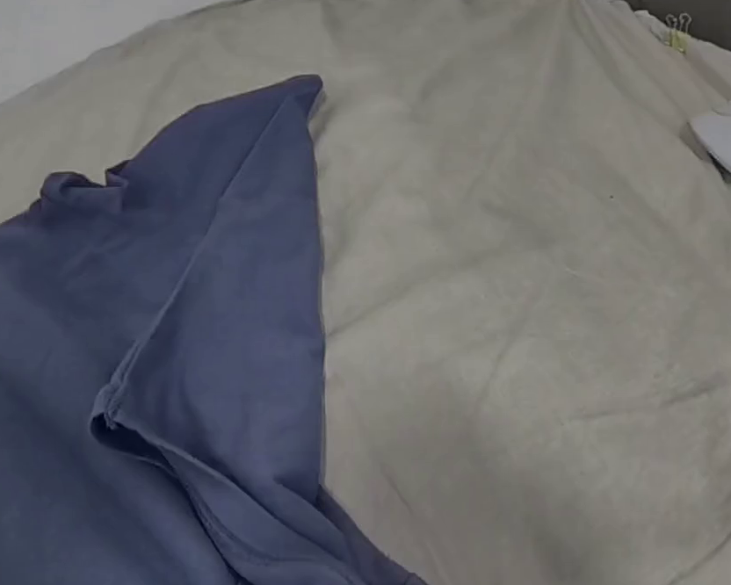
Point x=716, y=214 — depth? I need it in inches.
9.4
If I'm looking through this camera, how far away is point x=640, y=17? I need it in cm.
42.1
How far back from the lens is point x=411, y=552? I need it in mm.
145
